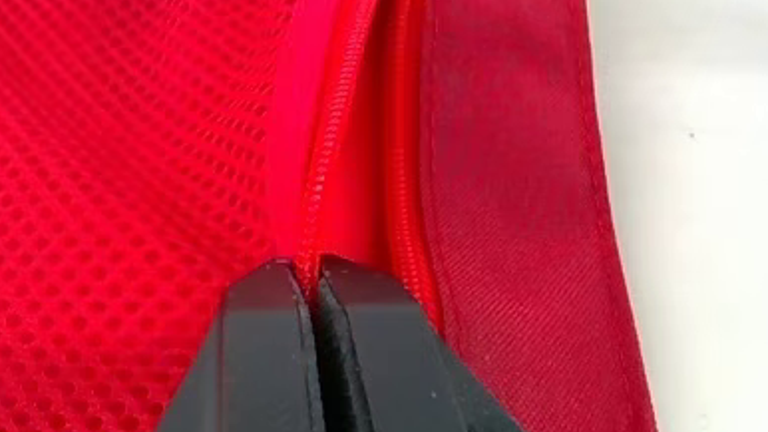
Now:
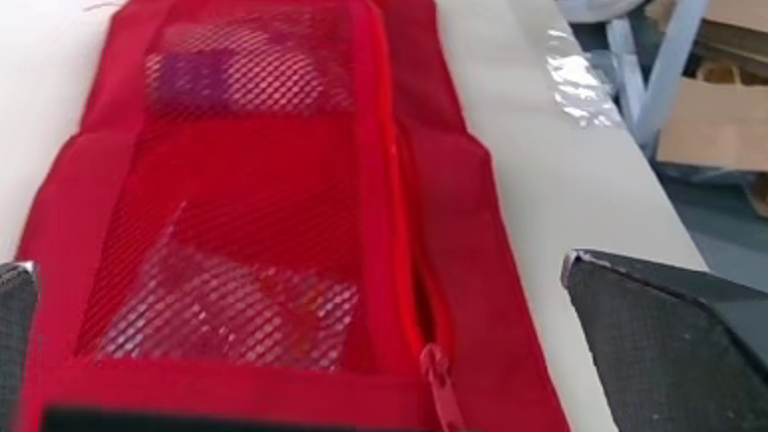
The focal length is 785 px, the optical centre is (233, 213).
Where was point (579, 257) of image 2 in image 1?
on the gripper
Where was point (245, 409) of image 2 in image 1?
out of view
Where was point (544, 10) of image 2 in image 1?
out of view
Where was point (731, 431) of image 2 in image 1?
on the gripper
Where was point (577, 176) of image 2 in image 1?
out of view
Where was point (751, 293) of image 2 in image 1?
on the gripper
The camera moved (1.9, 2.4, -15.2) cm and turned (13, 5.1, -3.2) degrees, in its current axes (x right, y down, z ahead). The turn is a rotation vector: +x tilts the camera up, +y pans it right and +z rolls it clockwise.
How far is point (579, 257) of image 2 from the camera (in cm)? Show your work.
Same point in image 1: it moves with the camera, so can't triangulate
Depth by eye ≈ 10.4 cm
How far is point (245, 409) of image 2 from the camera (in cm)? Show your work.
Same point in image 1: out of view, so can't triangulate
Depth by eye ≈ 22.6 cm
